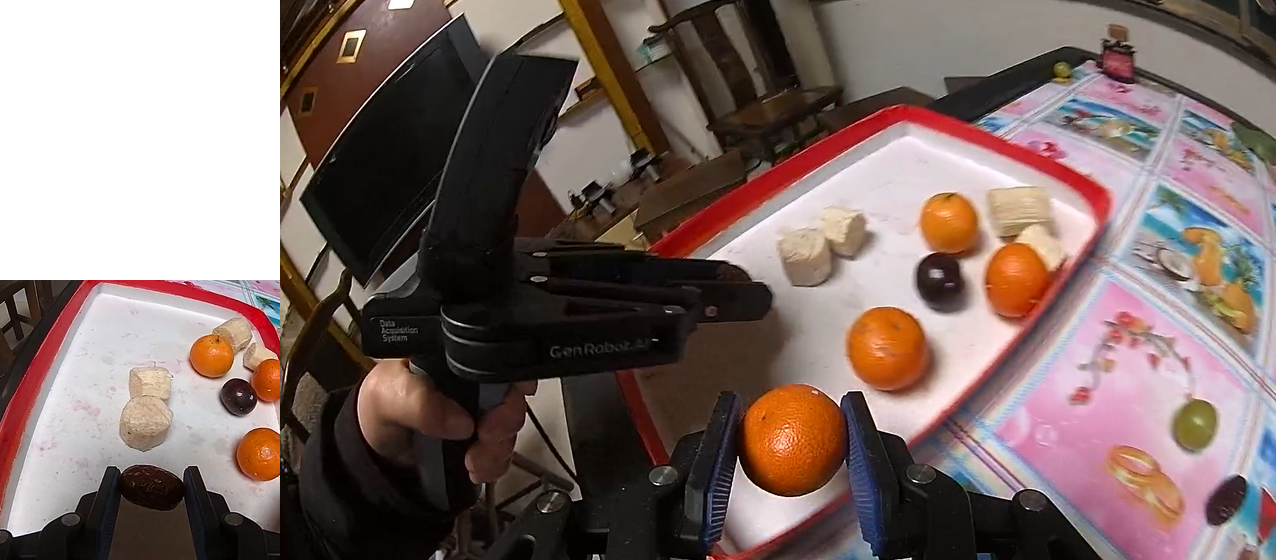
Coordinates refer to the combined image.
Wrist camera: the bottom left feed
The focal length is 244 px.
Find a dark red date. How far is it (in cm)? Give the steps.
Position in the image: (152, 486)
Edges: (146, 508), (157, 467)
Span in the image = sqrt((157 - 146)^2 + (508 - 467)^2) = 42 px
True span ≈ 2.0 cm
Depth = focal length * true span / span in the image = 244 * 2.0 / 42 = 11.6 cm
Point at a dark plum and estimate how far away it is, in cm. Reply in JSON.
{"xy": [238, 397], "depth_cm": 17.4}
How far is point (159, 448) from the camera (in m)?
0.162
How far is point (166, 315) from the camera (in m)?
0.249
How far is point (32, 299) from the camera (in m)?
0.982
